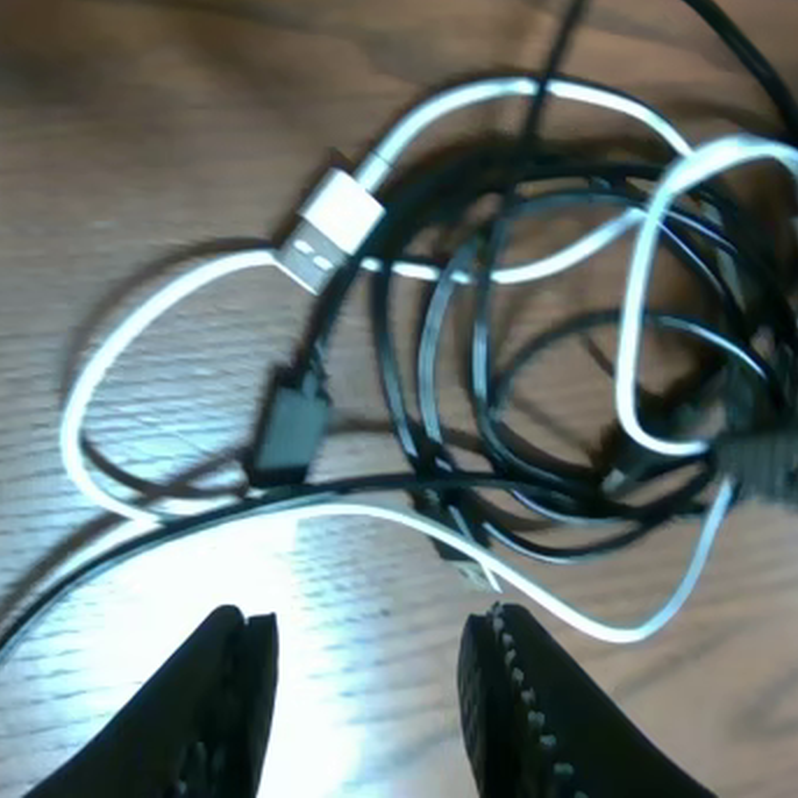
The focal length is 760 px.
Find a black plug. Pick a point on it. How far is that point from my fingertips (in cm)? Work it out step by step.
Where the fingertips would meet: pixel (364, 648), depth ~ 9.5 cm
Black plug: pixel (296, 412), depth ~ 18.4 cm
Forward = object depth - fingertip depth = 18.4 - 9.5 = 8.9 cm
Right of the fingertips ~ -1.7 cm
Down from the fingertips ~ -2.6 cm
Straight-line distance = sqrt(forward**2 + right**2 + down**2) = sqrt(8.9**2 + (-1.7)**2 + (-2.6)**2) = 9.4 cm
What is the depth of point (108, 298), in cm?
16.8
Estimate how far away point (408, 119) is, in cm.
17.5
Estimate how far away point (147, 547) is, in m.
0.185
